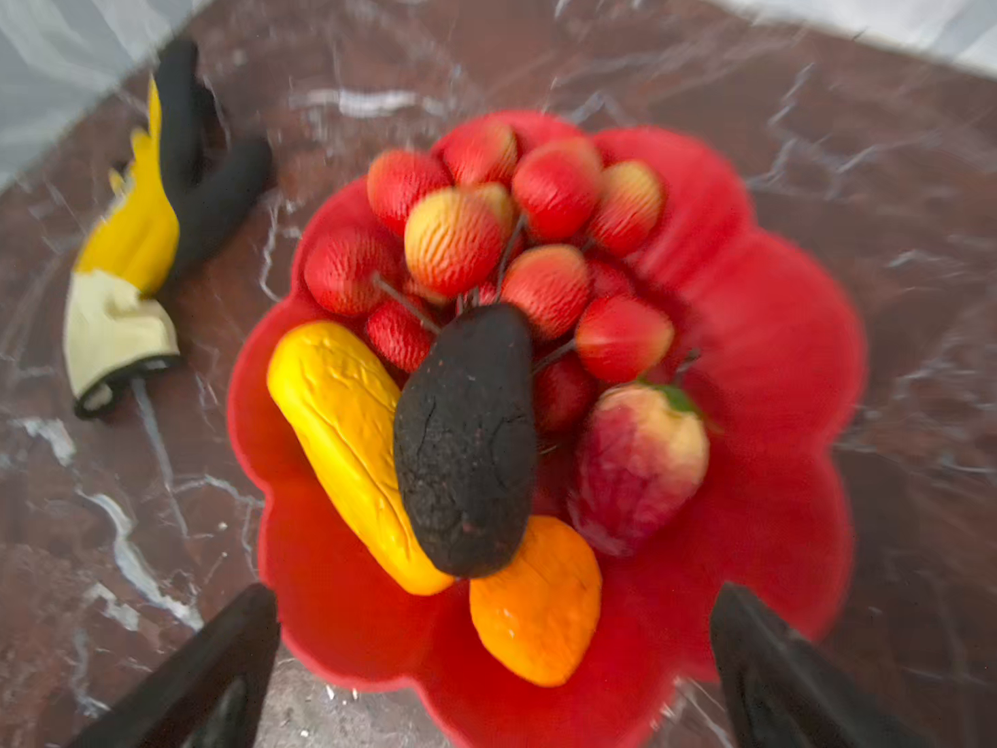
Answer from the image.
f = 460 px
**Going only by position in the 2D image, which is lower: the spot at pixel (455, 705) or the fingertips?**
The spot at pixel (455, 705)

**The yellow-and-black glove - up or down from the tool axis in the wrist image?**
Up

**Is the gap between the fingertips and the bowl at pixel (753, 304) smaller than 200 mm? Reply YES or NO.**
YES

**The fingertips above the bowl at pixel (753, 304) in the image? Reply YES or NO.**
NO

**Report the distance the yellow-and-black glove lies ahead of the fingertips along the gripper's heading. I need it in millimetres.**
About 221 mm

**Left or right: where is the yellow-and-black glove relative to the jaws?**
Left

